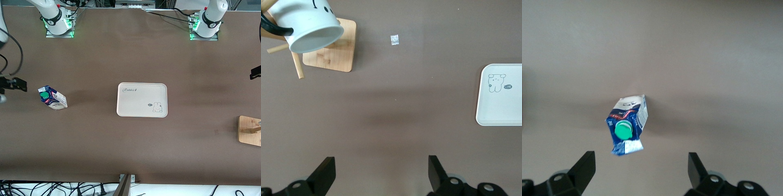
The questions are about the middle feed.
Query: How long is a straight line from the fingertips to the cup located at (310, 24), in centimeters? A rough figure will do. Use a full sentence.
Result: From the end effector fingertips to the cup located at (310, 24) it is 22 centimeters.
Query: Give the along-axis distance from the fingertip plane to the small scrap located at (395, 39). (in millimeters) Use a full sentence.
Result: The forward distance from the fingertips along the tool axis to the small scrap located at (395, 39) is 363 millimeters.
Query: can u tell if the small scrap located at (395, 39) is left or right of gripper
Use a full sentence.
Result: To bring the tool in line with the small scrap located at (395, 39), nudge it right.
